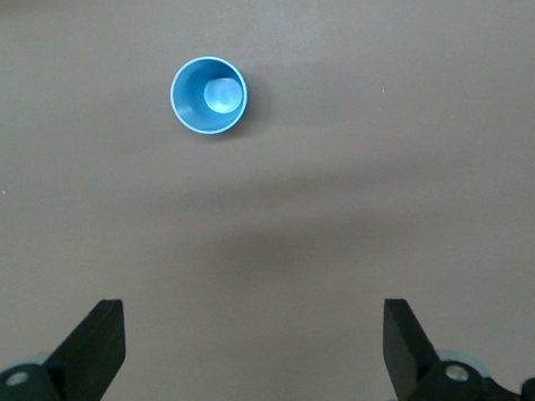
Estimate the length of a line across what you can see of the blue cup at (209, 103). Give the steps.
Physical span ≈ 8.7 cm
Edges: (209, 57), (209, 133)
Span in pixels = 133 - 57 = 76 px
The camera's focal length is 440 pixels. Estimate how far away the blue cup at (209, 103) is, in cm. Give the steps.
Distance = focal length · physical span / span in pixels = 440 · 8.7 / 76 = 50.4 cm
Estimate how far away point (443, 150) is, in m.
0.568
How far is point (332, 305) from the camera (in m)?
0.600
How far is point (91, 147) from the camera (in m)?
0.572
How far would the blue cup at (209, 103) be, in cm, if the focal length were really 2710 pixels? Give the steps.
Distance = focal length · physical span / span in pixels = 2710 · 8.7 / 76 = 310.2 cm
